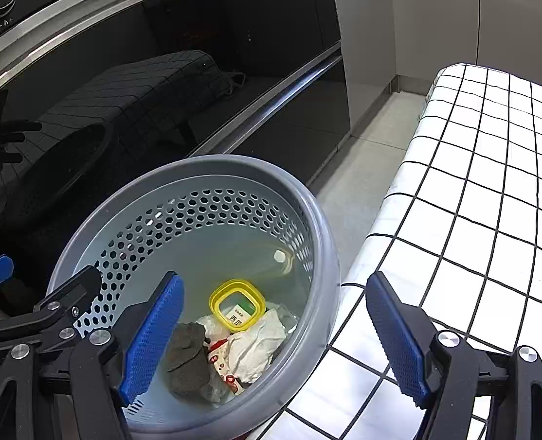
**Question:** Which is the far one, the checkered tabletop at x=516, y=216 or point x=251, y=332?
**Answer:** Farther: point x=251, y=332

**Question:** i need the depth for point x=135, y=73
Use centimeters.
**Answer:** Around 32.1 cm.

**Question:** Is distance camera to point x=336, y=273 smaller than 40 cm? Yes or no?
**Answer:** yes

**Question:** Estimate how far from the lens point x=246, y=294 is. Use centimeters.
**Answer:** It's 42.9 cm away.

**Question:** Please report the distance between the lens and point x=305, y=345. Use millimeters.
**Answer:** It's 157 mm away.

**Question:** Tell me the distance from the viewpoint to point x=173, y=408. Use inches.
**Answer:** I'd say 10.9 in.

